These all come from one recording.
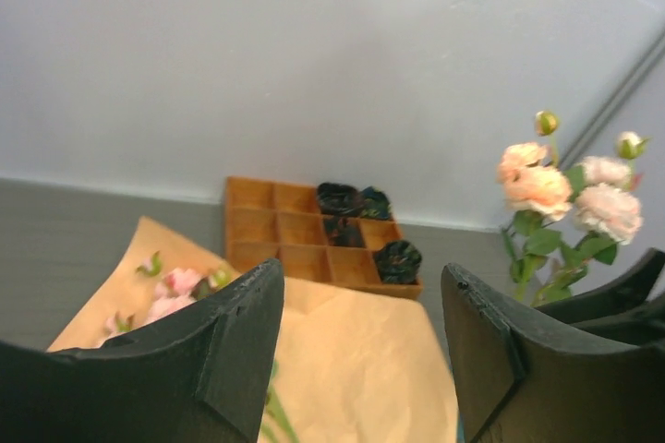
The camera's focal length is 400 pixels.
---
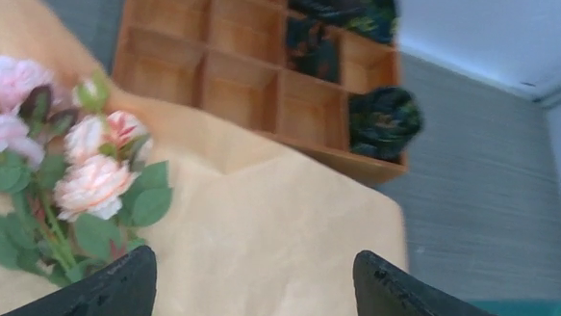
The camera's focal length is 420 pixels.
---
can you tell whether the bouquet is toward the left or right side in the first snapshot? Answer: right
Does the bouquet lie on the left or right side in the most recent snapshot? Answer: left
